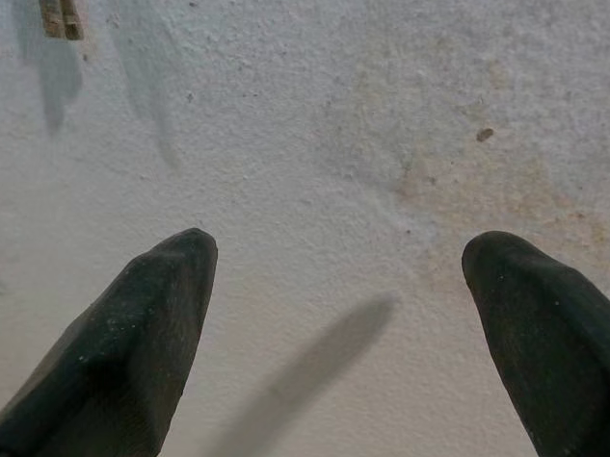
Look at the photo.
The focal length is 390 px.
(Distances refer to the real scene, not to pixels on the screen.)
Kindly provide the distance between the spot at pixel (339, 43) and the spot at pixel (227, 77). 3.8 cm
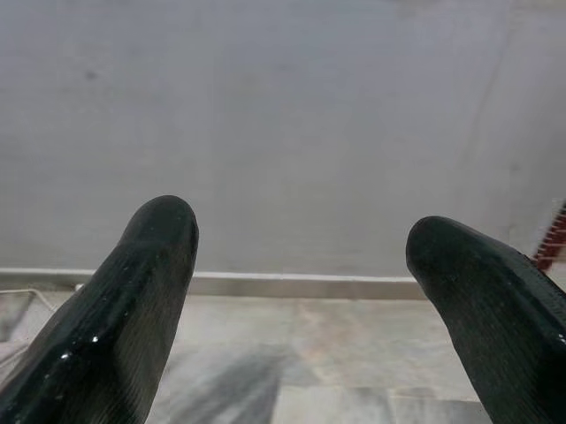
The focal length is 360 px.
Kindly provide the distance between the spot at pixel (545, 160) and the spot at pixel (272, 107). 66.3 cm
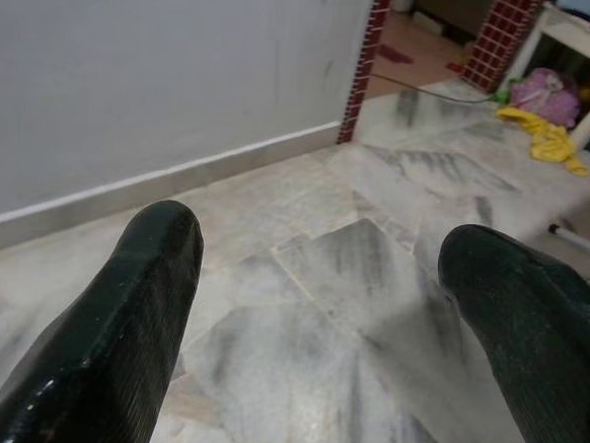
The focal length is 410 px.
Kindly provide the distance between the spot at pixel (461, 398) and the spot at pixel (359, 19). 97.4 cm
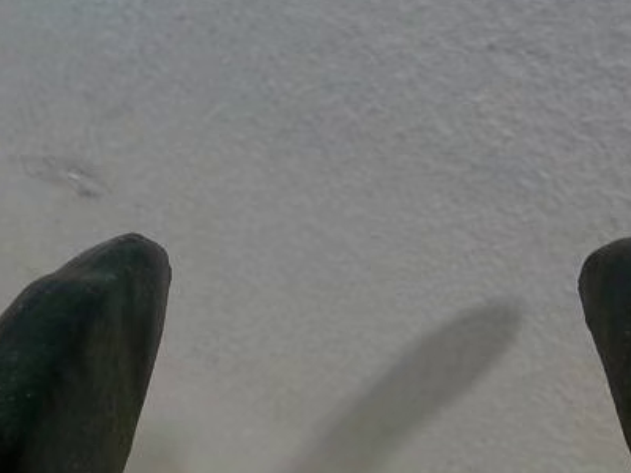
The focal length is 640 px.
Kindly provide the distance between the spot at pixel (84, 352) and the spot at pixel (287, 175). 8.6 cm
